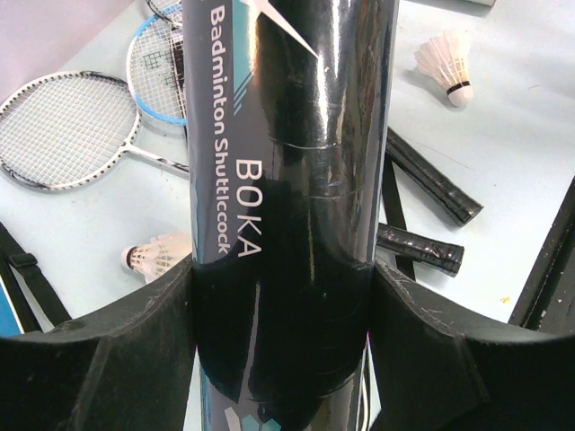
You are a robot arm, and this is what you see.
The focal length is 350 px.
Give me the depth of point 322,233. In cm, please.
10.0 cm
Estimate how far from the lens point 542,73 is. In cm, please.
43.8 cm
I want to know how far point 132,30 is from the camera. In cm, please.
56.0 cm
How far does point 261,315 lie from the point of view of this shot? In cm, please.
10.4 cm
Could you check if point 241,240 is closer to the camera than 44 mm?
No
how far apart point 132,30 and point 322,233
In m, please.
0.613 m
